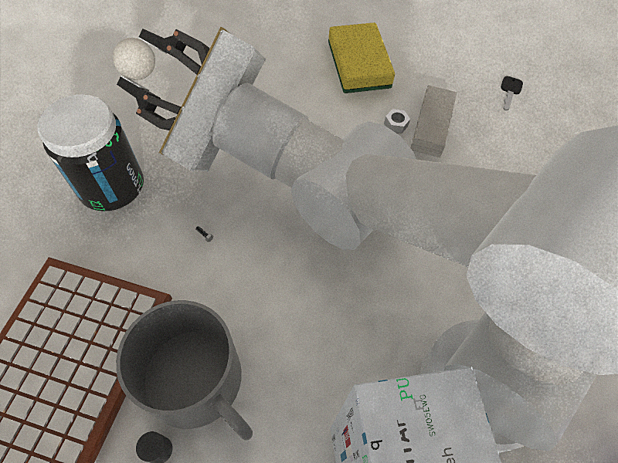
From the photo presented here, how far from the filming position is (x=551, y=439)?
0.310m

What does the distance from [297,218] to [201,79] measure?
6.75 inches

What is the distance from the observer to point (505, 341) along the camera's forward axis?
302 mm

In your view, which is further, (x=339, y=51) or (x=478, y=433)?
(x=339, y=51)

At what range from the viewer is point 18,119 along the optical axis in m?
0.580

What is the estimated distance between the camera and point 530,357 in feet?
0.950

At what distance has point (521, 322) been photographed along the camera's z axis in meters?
0.247

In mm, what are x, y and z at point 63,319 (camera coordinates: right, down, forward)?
(-224, 81, 446)

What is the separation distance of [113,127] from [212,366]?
9.41 inches

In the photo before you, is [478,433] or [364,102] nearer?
[478,433]

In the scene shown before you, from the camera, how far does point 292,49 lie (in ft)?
2.150

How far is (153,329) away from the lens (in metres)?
0.415

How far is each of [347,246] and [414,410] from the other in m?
0.211

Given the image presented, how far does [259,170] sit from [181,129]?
0.277ft

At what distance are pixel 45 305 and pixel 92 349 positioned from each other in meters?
0.067

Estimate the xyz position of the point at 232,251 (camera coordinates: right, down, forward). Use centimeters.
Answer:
(-8.0, 2.1, 50.4)

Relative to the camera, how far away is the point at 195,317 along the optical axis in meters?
0.422

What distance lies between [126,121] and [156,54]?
0.387 ft

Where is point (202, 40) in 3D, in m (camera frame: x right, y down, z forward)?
(-0.143, -0.258, 0.657)

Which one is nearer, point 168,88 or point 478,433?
point 478,433

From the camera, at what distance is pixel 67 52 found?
25.09 inches

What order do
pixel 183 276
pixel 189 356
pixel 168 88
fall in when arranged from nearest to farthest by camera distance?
pixel 189 356, pixel 183 276, pixel 168 88

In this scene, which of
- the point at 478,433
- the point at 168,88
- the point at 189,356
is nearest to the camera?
the point at 478,433
